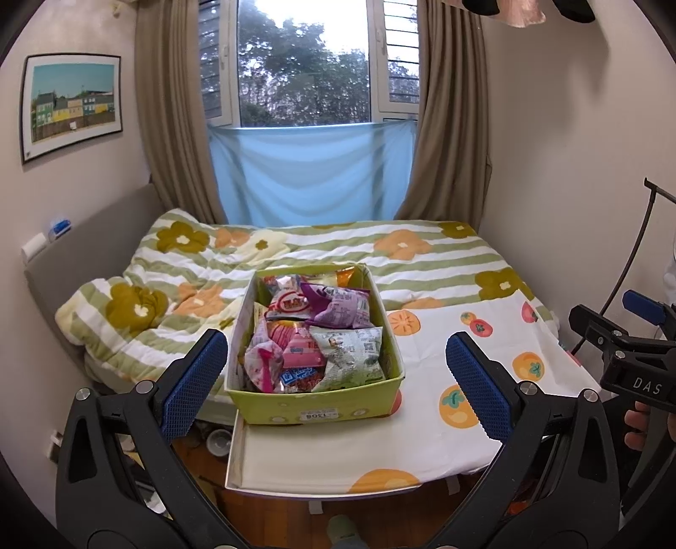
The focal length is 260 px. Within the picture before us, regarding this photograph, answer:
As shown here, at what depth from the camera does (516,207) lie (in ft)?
3.59

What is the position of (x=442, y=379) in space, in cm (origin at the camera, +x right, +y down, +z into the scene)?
(20.3, 23.1, 43.5)

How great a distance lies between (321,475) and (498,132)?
1.59 meters

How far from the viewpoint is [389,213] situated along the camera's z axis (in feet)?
5.50

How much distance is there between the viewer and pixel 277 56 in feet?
3.93

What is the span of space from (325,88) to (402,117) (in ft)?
1.64

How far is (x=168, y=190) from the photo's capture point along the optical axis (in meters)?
1.30

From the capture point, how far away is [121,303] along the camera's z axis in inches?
27.07

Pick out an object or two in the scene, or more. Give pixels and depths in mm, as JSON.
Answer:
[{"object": "pale green packet", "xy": [355, 351], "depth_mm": 350}, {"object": "white tray-like lid", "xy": [241, 456], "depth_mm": 299}, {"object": "fruit-print cloth", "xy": [423, 439], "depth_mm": 329}, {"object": "green cardboard box", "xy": [315, 406], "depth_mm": 315}, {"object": "striped floral duvet", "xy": [178, 279], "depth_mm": 955}, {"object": "purple packet", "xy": [342, 306], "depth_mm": 406}]

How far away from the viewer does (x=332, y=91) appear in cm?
133.1

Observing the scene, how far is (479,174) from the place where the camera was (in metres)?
1.33

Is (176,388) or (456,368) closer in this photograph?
(176,388)

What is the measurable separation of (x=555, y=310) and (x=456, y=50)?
1.42 m

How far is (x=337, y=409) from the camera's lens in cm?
32.7

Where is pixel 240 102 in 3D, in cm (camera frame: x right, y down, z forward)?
(-59.7, -97.3, 131.2)

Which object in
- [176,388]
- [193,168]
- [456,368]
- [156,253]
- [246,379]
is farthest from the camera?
[193,168]

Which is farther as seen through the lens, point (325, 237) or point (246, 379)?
point (325, 237)

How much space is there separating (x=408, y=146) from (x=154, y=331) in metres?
1.63
